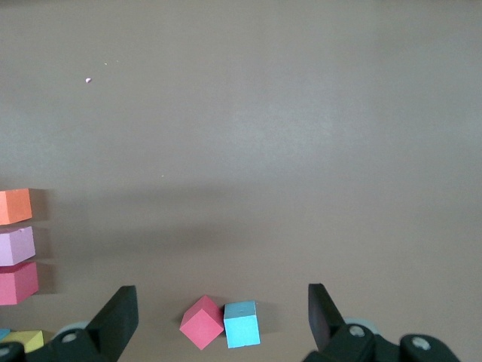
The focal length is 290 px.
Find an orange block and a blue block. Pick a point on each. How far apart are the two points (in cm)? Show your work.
Orange block: pixel (16, 207), depth ~ 53.1 cm
Blue block: pixel (242, 327), depth ~ 54.7 cm
Gap across the image ~ 47.4 cm
Depth gap = 54.7 - 53.1 = 1.6 cm
Distance = sqrt(gap across the image**2 + depth gap**2) = sqrt(47.4**2 + 1.6**2) = 47.4 cm
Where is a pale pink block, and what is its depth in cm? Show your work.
Position in the image: (17, 248)
Edge pixels: (15, 228), (18, 263)
Size in the image = sqrt((18 - 15)**2 + (263 - 228)**2) = 35 px
Real size ~ 6.5 cm
Depth = focal length * real size / size in the image = 290 * 6.5 / 35 = 53.9 cm
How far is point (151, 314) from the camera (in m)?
0.596
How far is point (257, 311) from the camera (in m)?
0.601
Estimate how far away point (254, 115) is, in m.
0.567
